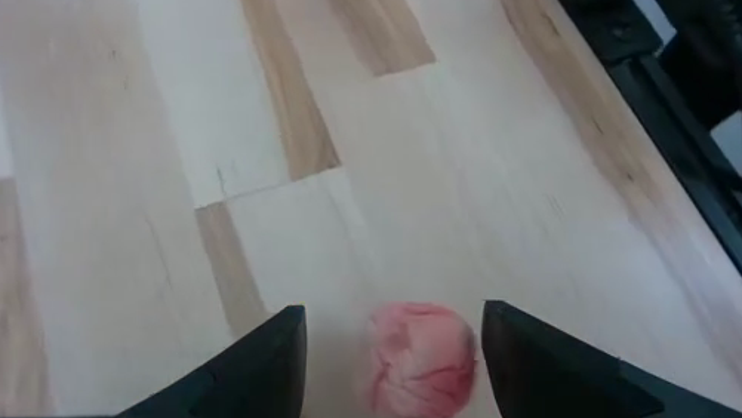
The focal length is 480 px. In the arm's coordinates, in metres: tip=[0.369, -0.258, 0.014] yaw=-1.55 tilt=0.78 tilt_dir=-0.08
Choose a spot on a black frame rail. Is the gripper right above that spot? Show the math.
Black frame rail: pixel (699, 147)
Going straight down, the gripper lands at: (392, 324)
Error right in the picture ~ 0.103 m
Error up in the picture ~ 0.062 m
Picture right, in the arm's axes = (cos(yaw), sin(yaw)) = (cos(-1.55), sin(-1.55)) = (0.021, -1.000)
Picture up, in the arm's axes = (-sin(yaw), cos(yaw)) = (1.000, 0.021)
Move = error right * picture right + error up * picture up = 0.103 * (0.021, -1.000) + 0.062 * (1.000, 0.021) = (0.064, -0.102) m
Target = tip + move = (0.369, -0.258) + (0.064, -0.102) = (0.433, -0.360) m
Length of the move = sqrt(0.064**2 + (-0.102)**2) = 0.120 m
Lined up (within 0.02 m)? 0.120 >= 0.02, so no
